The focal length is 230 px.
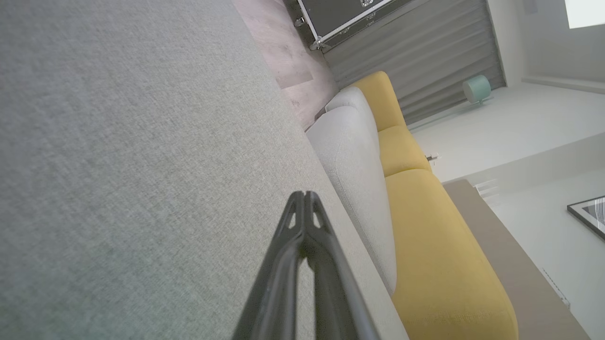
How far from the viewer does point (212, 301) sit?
0.135 m

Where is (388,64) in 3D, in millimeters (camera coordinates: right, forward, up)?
(1190, 3158, 1600)

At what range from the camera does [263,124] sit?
0.854 feet

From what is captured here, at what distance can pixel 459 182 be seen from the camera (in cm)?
176.5

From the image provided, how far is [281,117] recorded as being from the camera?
31.8 centimetres

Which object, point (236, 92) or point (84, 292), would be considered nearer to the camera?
point (84, 292)

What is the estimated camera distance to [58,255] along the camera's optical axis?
0.088m

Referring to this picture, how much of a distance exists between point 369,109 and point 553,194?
1651 mm

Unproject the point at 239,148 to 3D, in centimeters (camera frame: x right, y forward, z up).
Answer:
(-5.5, 20.4, 2.8)

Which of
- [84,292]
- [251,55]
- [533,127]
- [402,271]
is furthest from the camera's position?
[533,127]

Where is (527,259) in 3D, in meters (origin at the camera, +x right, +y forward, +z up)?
(1.058, 1.032, -0.371)

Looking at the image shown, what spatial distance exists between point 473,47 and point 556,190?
2258mm

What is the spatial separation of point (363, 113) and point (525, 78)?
278.8 cm

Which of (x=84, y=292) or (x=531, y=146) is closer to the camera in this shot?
(x=84, y=292)

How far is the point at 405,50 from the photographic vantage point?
3.040 meters

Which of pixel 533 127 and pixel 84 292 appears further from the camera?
pixel 533 127

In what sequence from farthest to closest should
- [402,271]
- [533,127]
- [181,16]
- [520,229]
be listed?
[533,127]
[520,229]
[402,271]
[181,16]

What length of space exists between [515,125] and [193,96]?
2.776 m

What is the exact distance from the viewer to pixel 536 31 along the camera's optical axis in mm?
2450

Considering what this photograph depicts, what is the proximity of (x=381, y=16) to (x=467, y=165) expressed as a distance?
1914mm

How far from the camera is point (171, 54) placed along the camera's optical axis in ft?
0.567

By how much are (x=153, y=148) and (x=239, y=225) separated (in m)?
0.077

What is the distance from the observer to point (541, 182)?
1.645 metres
